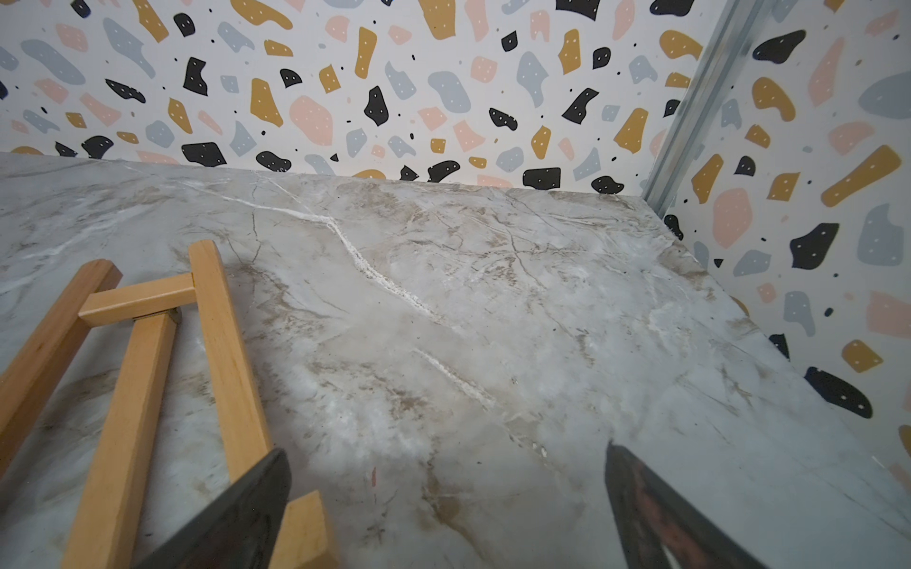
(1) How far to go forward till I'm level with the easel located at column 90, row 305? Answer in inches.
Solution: Roughly 4.7 inches.
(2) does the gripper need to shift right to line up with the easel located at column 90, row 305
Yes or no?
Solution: No
